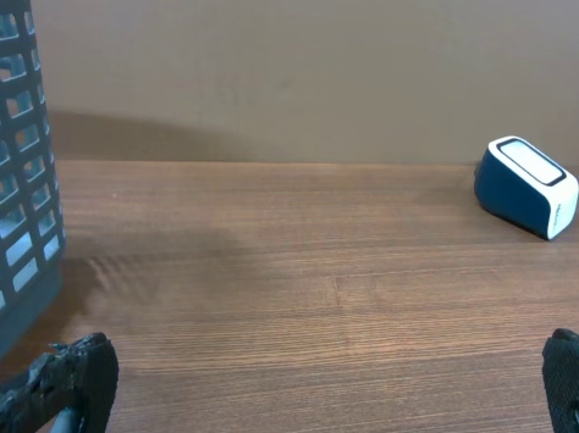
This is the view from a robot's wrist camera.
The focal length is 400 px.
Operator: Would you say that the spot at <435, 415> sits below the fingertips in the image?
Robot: Yes.
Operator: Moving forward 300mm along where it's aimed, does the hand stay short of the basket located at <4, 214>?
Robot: No.
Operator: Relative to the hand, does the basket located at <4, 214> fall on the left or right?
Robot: Left.
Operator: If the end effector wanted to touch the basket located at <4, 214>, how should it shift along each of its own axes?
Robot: 213mm left; 38mm down; 154mm forward.
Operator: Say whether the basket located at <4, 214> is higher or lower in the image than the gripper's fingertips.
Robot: Higher.
